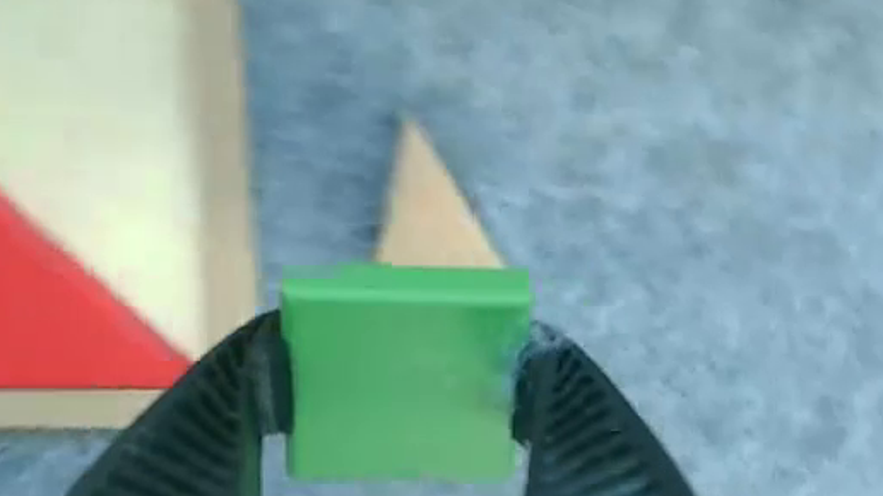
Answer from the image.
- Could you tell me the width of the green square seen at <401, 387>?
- 3.4 cm
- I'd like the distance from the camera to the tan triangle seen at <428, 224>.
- 17.1 cm
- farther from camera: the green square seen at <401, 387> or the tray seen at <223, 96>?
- the tray
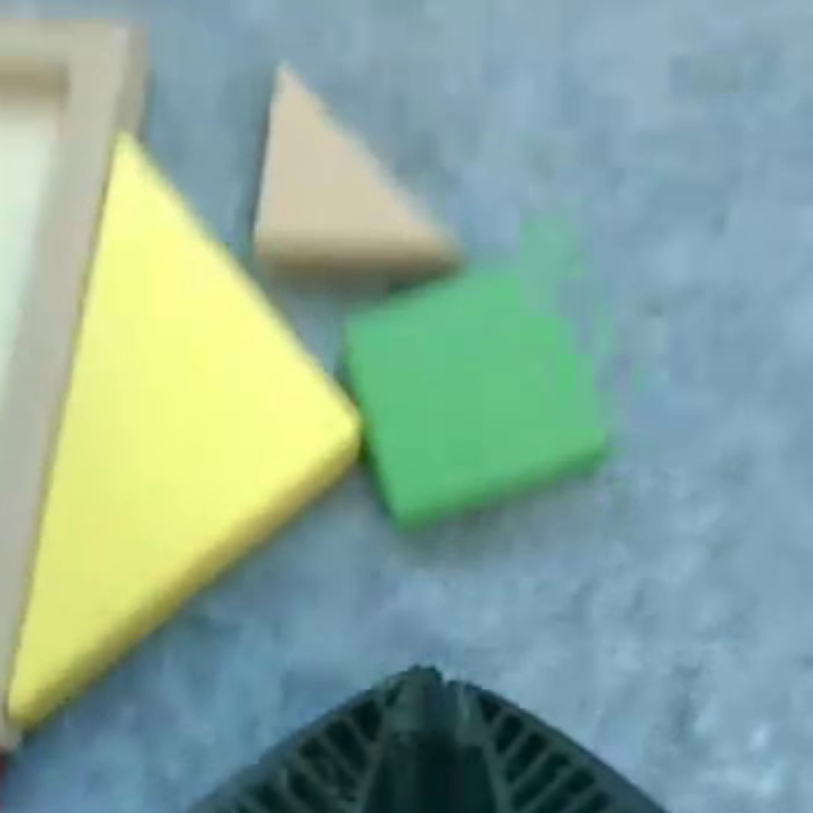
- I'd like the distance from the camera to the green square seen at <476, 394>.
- 16.3 cm
